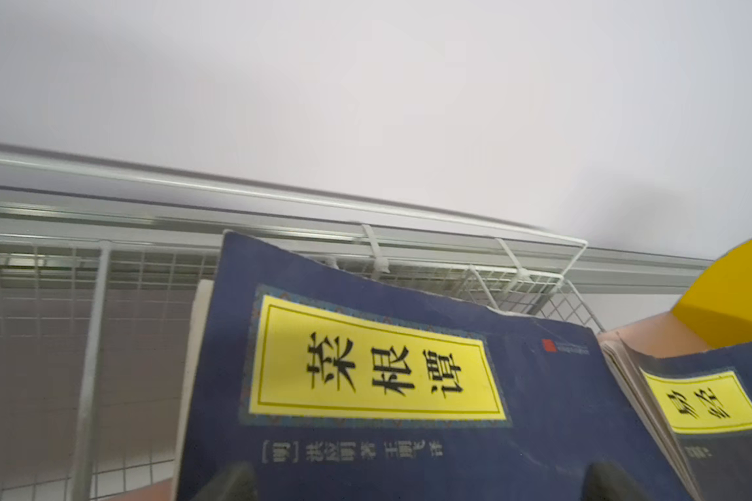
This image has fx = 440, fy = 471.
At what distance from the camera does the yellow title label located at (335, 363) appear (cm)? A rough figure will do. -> 15 cm
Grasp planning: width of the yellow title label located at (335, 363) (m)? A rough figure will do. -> 0.03 m
